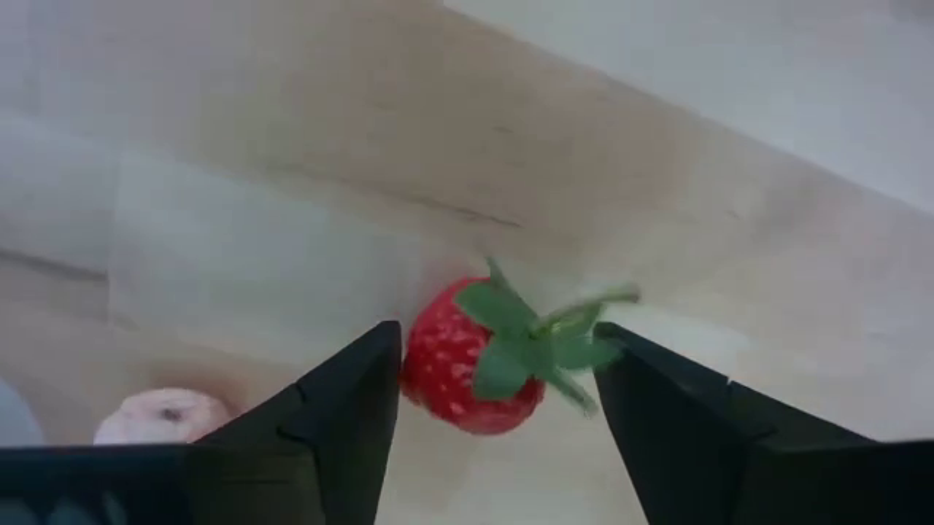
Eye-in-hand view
hand lateral shift for the green leafy cap @ (505, 362): 3 millimetres left
